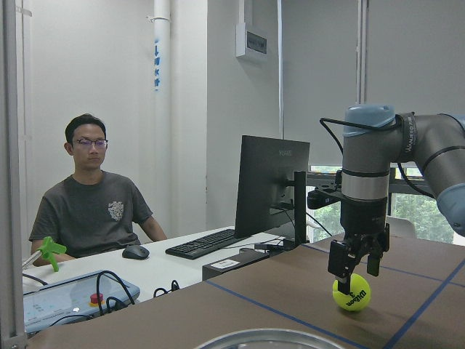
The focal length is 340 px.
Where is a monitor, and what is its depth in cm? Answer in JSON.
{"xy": [271, 185], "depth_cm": 115.1}
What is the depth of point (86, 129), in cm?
155.0
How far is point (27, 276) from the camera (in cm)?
102.2
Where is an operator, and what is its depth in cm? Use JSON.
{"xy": [91, 200], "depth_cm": 161.7}
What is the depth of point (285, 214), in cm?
127.5
